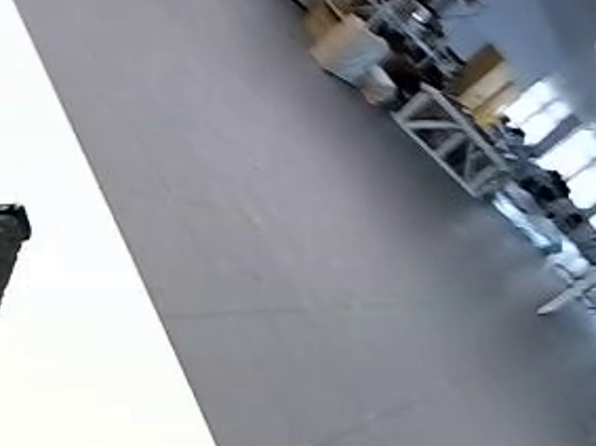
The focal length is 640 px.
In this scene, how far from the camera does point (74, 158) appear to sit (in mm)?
640

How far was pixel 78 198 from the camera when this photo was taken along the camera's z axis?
0.604 m

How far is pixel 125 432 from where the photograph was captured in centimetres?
46.5

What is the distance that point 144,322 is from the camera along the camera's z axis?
557 millimetres

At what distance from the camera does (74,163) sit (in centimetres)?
63.5

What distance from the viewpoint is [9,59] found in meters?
0.675
